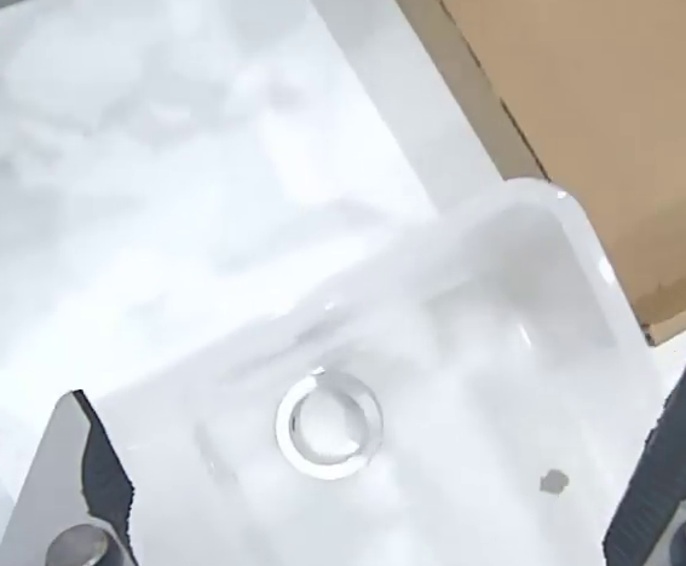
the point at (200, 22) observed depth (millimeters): 303
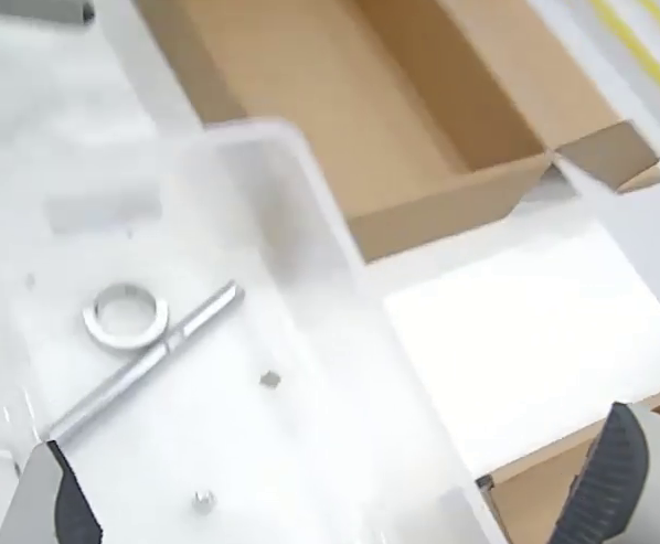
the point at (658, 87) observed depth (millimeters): 1580
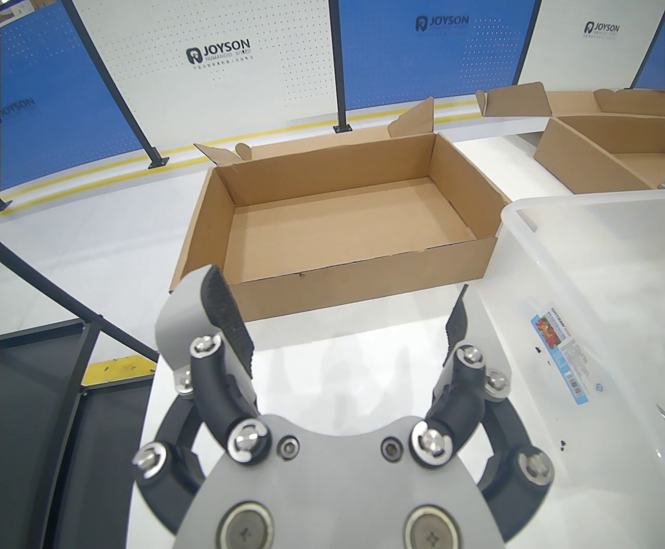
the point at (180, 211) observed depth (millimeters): 1307
